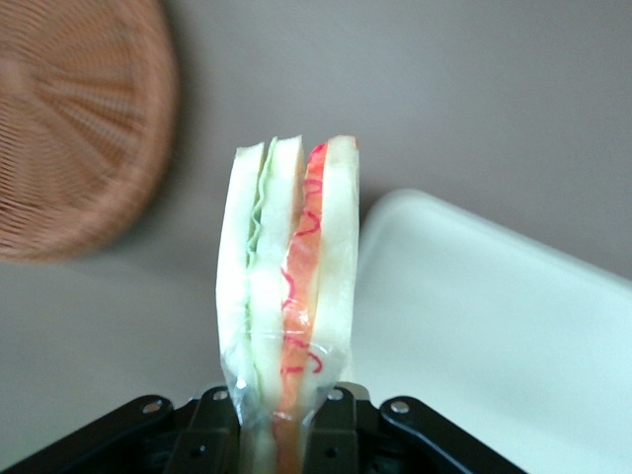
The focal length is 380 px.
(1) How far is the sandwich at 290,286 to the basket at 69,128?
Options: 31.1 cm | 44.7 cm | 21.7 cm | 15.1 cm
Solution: 31.1 cm
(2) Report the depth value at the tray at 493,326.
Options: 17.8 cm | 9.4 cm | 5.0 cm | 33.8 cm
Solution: 33.8 cm
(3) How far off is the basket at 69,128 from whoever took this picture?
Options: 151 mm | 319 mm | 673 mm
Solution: 319 mm
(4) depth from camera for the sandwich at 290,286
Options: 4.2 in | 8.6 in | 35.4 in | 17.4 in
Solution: 4.2 in
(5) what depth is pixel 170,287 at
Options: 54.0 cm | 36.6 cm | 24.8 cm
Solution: 36.6 cm
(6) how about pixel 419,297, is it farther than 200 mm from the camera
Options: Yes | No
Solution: Yes
